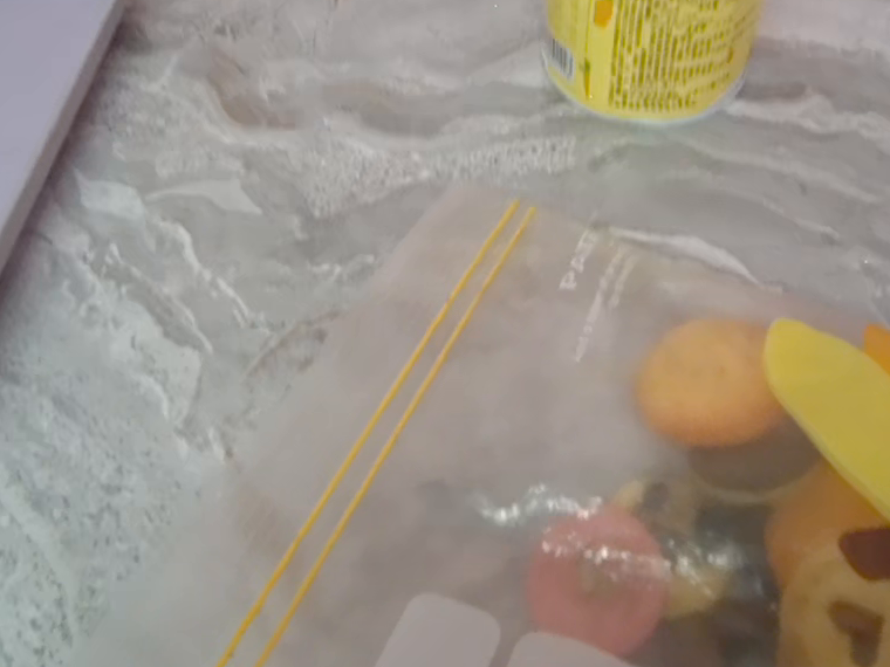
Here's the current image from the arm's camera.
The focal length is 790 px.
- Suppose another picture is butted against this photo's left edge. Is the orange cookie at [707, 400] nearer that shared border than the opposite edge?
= no
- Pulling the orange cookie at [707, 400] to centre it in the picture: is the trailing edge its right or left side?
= right
